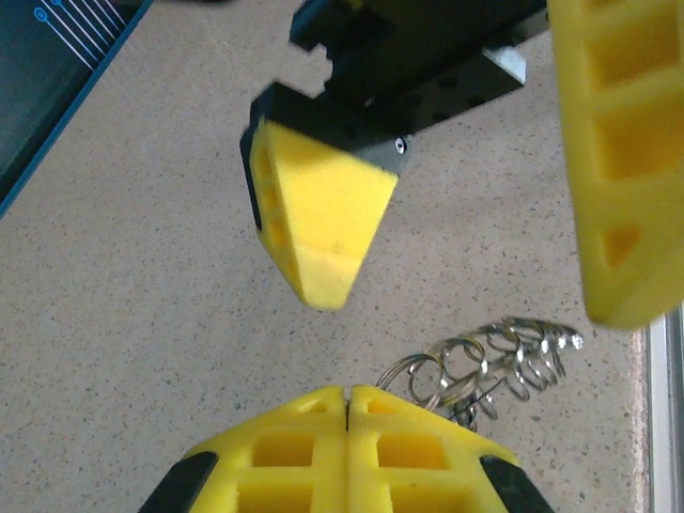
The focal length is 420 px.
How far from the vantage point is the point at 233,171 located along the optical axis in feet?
1.505

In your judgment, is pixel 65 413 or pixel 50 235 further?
pixel 50 235

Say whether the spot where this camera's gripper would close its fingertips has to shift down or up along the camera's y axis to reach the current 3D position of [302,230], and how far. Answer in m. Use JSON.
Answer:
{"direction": "up", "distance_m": 0.043}

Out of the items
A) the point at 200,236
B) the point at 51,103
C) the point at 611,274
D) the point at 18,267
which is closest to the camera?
the point at 611,274

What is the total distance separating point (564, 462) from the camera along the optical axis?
260 millimetres

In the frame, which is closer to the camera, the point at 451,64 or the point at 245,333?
the point at 451,64

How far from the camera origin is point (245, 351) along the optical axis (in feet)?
1.161

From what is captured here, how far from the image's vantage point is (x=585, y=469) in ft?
0.838

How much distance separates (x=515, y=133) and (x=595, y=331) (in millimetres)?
194

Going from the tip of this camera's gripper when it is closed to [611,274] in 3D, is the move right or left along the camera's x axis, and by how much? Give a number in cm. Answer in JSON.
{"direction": "right", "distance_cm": 3.8}

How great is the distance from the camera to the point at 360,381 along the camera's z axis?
0.317 m

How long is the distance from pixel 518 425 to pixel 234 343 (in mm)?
230

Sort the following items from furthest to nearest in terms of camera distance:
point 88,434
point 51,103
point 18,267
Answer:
point 51,103 → point 18,267 → point 88,434

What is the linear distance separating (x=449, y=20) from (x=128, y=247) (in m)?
0.428

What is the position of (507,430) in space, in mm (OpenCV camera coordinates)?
(111, 117, 276)

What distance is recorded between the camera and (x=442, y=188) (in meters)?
0.378

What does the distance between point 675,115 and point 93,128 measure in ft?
2.192

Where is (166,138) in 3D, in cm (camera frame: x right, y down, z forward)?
(-22.0, -14.7, 51.8)

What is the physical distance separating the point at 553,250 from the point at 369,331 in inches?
6.22

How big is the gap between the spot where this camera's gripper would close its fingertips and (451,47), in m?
0.103

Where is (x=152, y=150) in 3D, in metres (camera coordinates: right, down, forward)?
(-0.236, -0.132, 0.515)

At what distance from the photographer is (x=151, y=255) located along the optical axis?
43.3cm

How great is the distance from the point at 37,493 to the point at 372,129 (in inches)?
15.94

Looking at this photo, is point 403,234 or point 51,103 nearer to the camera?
point 403,234

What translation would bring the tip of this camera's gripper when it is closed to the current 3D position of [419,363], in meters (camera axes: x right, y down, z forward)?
(0.057, 0.046, 0.217)

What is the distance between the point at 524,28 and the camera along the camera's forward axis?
11.5 centimetres

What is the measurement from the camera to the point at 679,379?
10.44 inches
